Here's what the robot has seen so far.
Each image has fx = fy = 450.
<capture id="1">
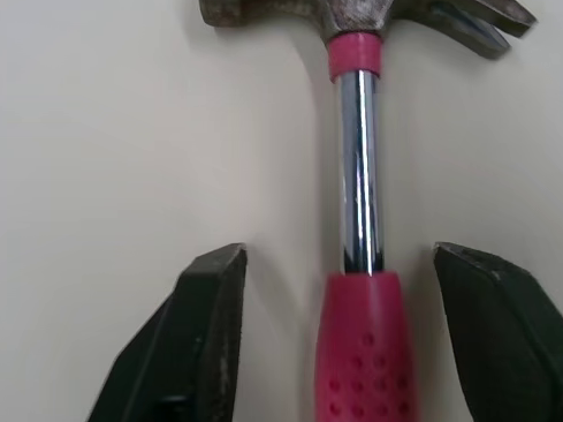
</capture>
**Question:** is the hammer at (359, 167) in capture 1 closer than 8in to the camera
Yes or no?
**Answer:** yes

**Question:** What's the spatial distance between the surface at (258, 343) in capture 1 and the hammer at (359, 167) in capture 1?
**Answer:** 1.7in

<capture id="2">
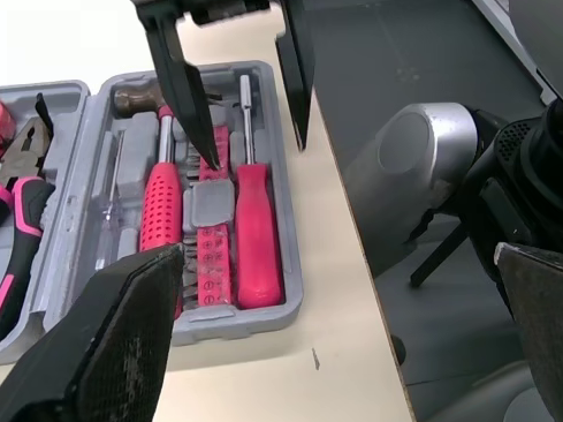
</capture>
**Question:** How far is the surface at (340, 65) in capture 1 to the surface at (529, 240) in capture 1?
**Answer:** 2.3in

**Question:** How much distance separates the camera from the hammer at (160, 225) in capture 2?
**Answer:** 9.4in

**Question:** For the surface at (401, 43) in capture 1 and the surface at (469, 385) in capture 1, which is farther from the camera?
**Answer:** the surface at (401, 43) in capture 1

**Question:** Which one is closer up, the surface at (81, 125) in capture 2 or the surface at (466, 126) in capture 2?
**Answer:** the surface at (81, 125) in capture 2

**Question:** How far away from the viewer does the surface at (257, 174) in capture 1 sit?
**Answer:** 4.1in

